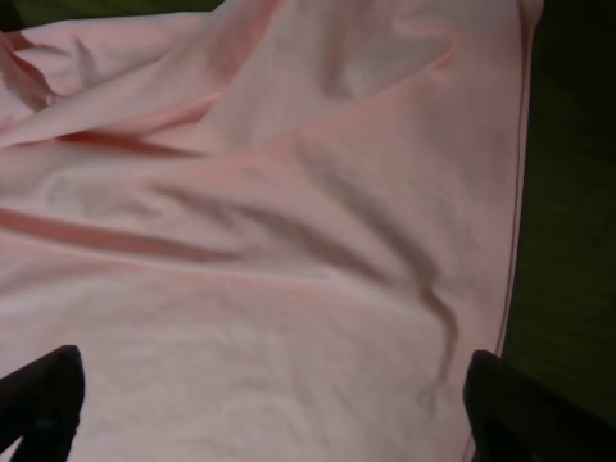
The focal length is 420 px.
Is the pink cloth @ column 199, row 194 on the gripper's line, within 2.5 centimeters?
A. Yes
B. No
B
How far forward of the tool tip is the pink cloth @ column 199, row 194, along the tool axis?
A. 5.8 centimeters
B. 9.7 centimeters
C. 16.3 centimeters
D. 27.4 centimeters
C
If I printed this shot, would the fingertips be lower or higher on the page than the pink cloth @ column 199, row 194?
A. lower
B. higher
A
